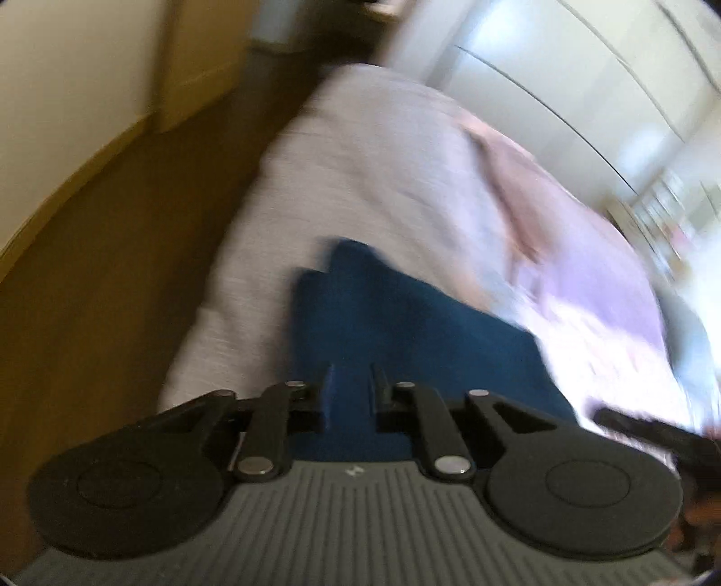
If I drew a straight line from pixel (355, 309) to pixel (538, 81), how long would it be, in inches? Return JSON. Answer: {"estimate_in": 73}
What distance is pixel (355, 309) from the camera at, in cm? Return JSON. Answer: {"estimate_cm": 27}
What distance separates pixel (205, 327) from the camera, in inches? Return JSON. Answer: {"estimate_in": 11}
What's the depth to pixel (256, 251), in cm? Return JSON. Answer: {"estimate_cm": 35}
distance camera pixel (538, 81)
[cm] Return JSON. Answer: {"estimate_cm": 135}
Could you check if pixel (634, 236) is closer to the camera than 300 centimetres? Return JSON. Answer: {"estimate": true}
